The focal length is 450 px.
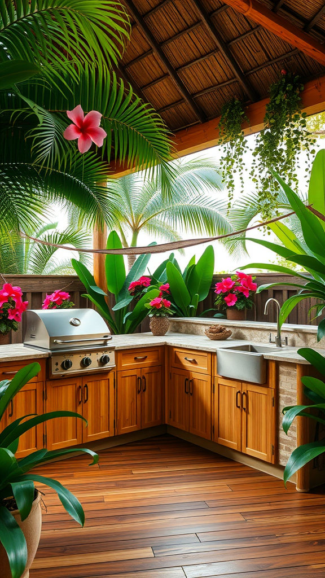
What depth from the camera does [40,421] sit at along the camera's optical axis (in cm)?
199

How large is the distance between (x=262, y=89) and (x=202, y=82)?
63cm

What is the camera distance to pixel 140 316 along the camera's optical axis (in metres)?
4.56

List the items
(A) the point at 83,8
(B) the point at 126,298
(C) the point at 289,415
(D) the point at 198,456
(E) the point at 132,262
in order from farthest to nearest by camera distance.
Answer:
(E) the point at 132,262 → (B) the point at 126,298 → (D) the point at 198,456 → (C) the point at 289,415 → (A) the point at 83,8

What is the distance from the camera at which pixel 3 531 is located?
1.68 m

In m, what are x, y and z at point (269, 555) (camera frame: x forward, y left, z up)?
(2.17, -0.51, -1.27)

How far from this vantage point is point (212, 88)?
407cm

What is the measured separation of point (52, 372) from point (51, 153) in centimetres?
179

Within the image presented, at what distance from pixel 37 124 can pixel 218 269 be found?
11643 millimetres

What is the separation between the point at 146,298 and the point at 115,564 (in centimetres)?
255

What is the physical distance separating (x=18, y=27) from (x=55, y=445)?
2677 millimetres

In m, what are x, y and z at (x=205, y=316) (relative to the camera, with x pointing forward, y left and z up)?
(4.80, -0.46, -0.29)

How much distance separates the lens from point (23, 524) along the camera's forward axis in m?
1.85

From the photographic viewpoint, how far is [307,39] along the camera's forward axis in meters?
3.06

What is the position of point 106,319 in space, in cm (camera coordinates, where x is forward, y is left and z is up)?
(466, 58, -31)

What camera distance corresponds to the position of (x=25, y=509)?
1640 mm

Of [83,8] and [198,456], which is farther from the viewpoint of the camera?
[198,456]

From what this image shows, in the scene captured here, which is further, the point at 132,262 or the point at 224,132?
the point at 132,262

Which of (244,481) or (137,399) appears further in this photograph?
(137,399)

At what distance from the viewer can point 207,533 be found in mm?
2379

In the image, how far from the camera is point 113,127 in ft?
7.30

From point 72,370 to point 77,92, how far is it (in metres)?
2.02

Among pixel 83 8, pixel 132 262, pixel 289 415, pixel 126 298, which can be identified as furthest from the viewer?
pixel 132 262
